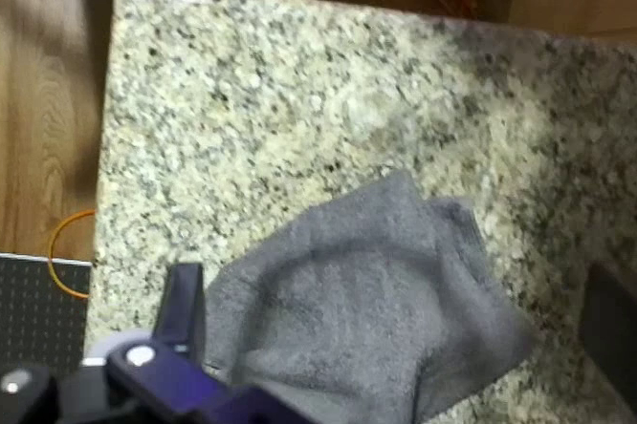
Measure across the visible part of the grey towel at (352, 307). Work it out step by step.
True span ≈ 20.1 cm
Edges: (293, 220), (428, 419)
Span in pixels = sqrt((428 - 293)^2 + (419 - 220)^2) = 240 px
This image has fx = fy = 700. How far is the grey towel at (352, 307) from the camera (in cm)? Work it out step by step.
Distance = focal length * true span / span in pixels = 700 * 20.1 / 240 = 58.6 cm
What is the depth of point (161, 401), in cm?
10.3
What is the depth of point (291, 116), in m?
0.60
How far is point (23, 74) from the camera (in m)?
1.43
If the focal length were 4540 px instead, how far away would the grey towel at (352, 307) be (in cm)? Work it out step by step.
Distance = focal length * true span / span in pixels = 4540 * 20.1 / 240 = 380.2 cm
